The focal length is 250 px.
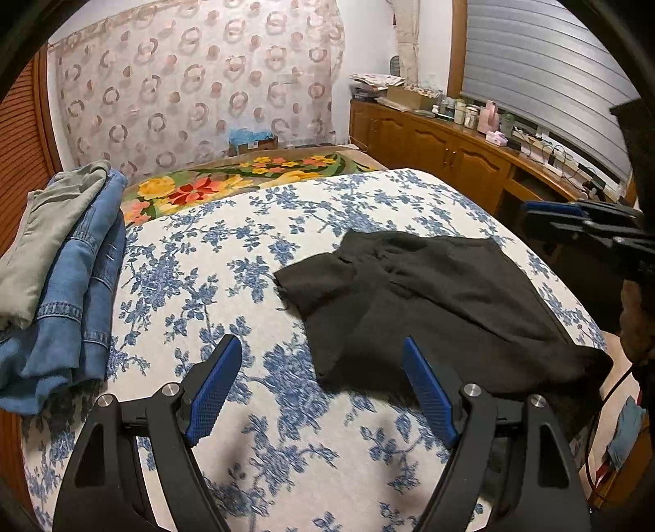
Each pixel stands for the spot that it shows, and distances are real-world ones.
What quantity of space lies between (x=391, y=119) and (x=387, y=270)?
1757mm

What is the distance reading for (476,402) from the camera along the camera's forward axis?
6.1 cm

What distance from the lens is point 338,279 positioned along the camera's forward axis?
190 millimetres

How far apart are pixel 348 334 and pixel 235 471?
11.4 cm

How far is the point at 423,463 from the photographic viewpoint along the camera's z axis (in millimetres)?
115

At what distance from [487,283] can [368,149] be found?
1964 millimetres

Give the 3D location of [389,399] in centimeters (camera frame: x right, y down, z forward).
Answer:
(4.4, 8.0, 14.7)

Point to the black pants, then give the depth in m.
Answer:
(430, 295), 0.183 m

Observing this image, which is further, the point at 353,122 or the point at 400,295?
the point at 353,122

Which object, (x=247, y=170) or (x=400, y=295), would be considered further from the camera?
(x=247, y=170)

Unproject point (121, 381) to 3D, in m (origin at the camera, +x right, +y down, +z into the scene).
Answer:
(-0.153, 0.080, 0.137)

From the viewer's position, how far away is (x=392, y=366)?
0.455 feet

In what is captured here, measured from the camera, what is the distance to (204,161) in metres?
1.631

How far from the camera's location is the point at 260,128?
1.648 m

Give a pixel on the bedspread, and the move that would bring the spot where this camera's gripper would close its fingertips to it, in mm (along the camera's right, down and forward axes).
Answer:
(197, 262), offset (-122, -49, 99)

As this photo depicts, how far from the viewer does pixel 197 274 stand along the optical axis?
218 millimetres

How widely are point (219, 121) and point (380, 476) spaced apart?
2004mm

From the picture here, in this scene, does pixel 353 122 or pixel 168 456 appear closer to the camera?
pixel 168 456

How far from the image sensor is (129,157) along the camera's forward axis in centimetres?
130.6
